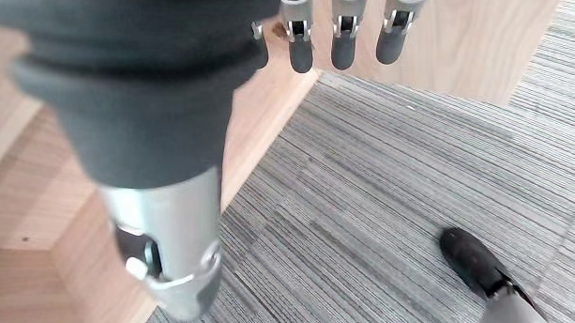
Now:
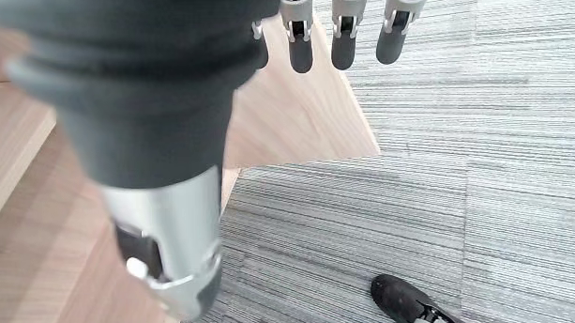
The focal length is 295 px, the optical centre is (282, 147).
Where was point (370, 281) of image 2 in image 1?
[440, 229]
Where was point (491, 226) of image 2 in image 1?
out of view
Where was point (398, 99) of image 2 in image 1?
[546, 49]
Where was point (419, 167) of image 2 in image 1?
[543, 135]
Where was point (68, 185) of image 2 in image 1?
hidden
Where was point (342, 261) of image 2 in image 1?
[414, 200]
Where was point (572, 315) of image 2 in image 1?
out of view
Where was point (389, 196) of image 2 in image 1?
[493, 154]
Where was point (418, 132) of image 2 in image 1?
[557, 95]
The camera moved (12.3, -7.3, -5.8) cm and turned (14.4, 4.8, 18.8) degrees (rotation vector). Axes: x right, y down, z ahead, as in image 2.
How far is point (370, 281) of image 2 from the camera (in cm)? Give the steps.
Same point in image 1: (440, 229)
Lens distortion: small
With the camera's turn undone = (440, 229) rotated by (-14.4, -4.8, -18.8) degrees = (452, 253)
Disparity in x = 452 − 370 = 82 px
Pixels from centre = 452 − 282 = 170 px
Depth = (focal length × move right − pixels from centre × move ahead) / disparity = (295 × 12.3 − 170 × (-5.8)) / 82 = (3628.5 − (-986)) / 82 = 4614.5 / 82 = 56.3 cm
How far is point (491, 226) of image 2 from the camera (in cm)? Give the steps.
Same point in image 1: out of view, so can't triangulate
Depth by eye ≈ 54.0 cm
